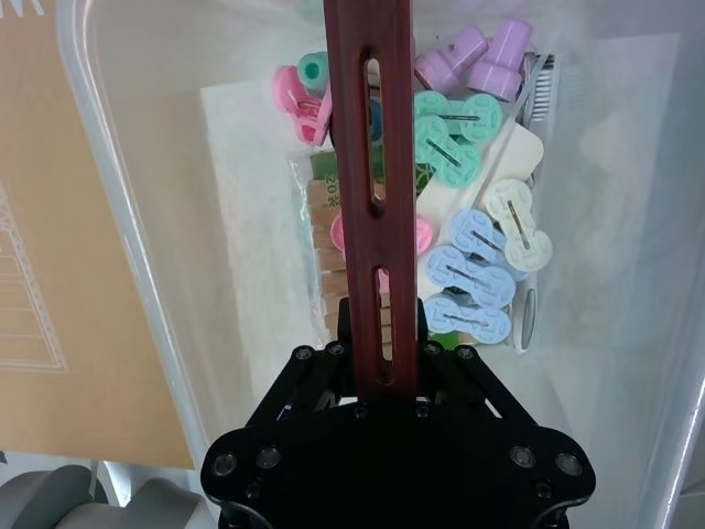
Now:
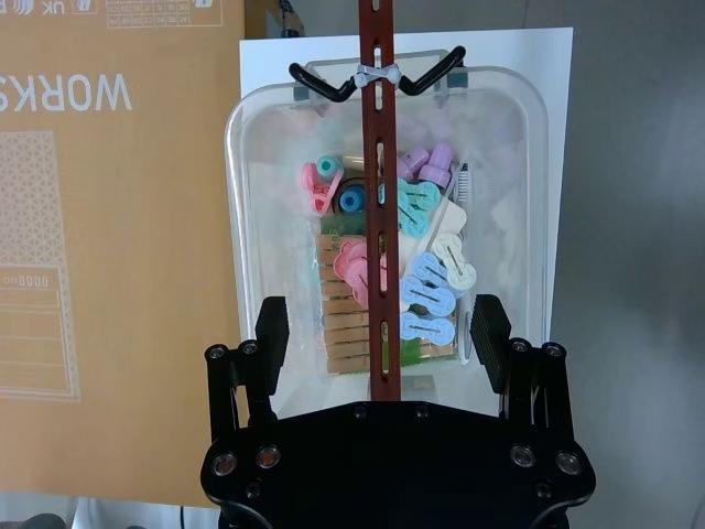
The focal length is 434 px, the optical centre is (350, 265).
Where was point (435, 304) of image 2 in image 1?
[484, 291]
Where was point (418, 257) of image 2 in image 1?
[460, 217]
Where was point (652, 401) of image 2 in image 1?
out of view
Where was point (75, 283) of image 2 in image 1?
[33, 246]
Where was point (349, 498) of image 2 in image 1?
on the gripper
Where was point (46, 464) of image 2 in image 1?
[51, 431]
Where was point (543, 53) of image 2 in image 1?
out of view
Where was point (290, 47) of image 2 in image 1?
out of view
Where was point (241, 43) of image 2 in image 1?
out of view
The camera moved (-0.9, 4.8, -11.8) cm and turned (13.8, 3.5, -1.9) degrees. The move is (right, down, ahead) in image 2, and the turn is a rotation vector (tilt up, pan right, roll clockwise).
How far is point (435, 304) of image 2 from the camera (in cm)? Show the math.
In image 1: (484, 291)
Lens distortion: small
With the camera's turn undone = (484, 291) rotated by (-13.8, -3.5, 1.9) degrees = (458, 402)
Shift in y = 402 - 304 = 98 px
Pixels from centre = 402 - 265 = 137 px
Depth = (focal length * move down - pixels from centre * move ahead) / shift = (434 * 4.8 - 137 * (-11.8)) / 98 = (2083.2 - (-1616.6)) / 98 = 3699.8 / 98 = 37.8 cm
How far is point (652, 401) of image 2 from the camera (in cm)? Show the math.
In image 1: out of view, so can't triangulate
Estimated depth ~ 105.6 cm
